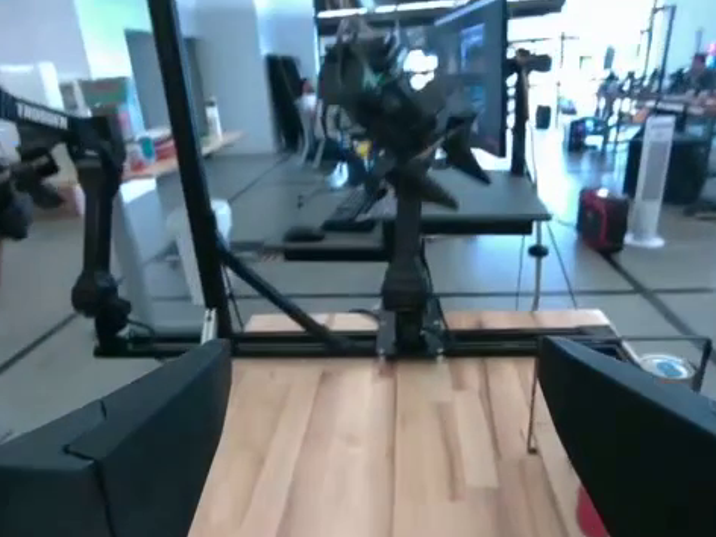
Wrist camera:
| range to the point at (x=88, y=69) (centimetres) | 384 |
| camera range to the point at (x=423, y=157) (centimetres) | 61 |
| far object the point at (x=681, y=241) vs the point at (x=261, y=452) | point at (x=681, y=241) |
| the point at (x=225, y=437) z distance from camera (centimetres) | 75 |
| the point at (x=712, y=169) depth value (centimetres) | 459 |
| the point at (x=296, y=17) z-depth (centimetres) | 486 |
